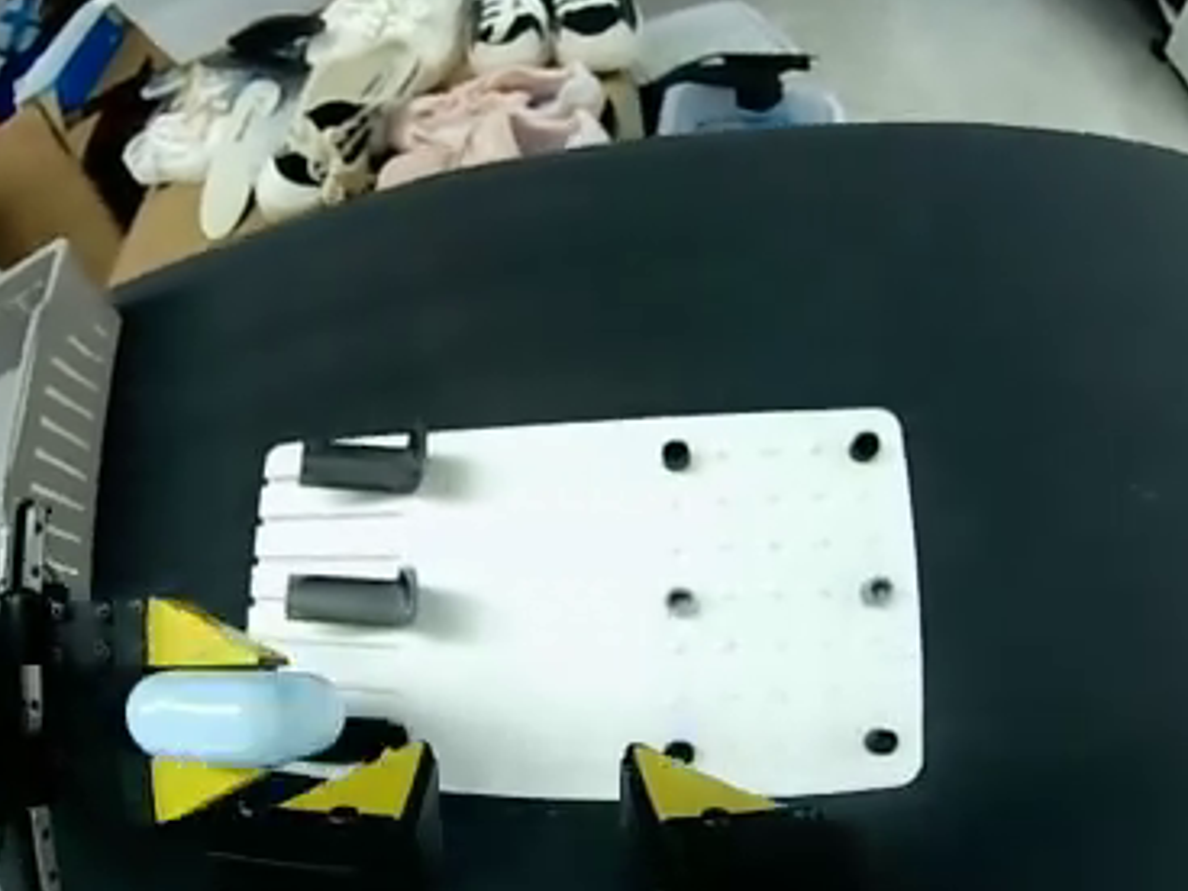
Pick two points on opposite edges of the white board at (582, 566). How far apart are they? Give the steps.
True size ≈ 15.7 cm
Edges: (577, 427), (592, 798)
Size in the image = √((592 − 577)² + (798 − 427)²) = 371 px
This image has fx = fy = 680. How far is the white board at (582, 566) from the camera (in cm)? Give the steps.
Depth = focal length × true size ÷ size in the image = 680 × 15.7 ÷ 371 = 28.8 cm
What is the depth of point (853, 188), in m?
0.309
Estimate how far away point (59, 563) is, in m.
0.327
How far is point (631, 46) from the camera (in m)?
0.661
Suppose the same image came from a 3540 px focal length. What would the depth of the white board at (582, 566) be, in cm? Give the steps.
Depth = focal length × true size ÷ size in the image = 3540 × 15.7 ÷ 371 = 149.8 cm
